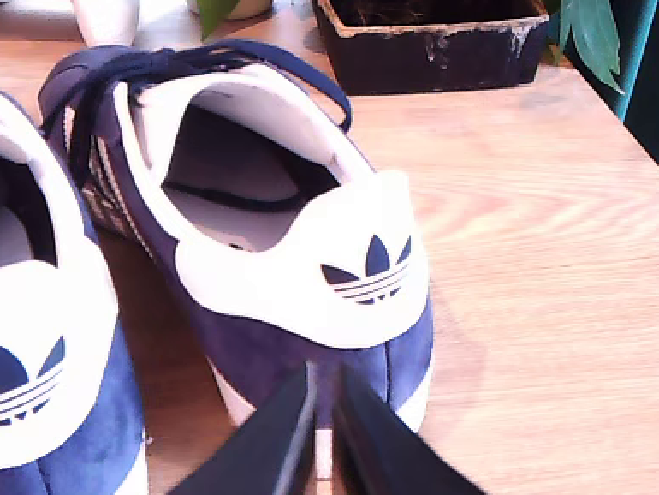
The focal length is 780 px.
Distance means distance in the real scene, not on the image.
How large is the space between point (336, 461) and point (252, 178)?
0.565 ft

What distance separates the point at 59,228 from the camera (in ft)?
0.673

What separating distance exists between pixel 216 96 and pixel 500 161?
0.184 meters

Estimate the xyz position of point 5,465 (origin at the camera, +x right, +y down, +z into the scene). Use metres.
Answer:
(-0.071, 0.048, 0.173)

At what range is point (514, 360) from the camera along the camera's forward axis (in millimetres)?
292

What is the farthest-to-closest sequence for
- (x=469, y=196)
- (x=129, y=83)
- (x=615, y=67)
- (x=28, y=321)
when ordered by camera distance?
(x=615, y=67)
(x=469, y=196)
(x=129, y=83)
(x=28, y=321)

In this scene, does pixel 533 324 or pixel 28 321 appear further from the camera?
pixel 533 324

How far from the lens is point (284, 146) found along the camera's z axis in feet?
0.874

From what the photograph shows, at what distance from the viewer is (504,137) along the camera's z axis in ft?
1.354

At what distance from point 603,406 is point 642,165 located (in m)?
0.164

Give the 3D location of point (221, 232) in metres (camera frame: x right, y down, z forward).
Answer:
(-0.038, -0.005, 0.271)

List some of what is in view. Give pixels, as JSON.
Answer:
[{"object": "plant pot", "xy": [428, 19]}]

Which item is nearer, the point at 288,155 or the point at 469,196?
the point at 288,155

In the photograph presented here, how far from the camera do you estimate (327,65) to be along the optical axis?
47.8 centimetres

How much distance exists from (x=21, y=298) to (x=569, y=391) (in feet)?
0.631

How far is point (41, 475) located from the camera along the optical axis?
0.180 metres

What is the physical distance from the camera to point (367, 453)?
98 millimetres

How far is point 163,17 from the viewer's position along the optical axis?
0.526 metres
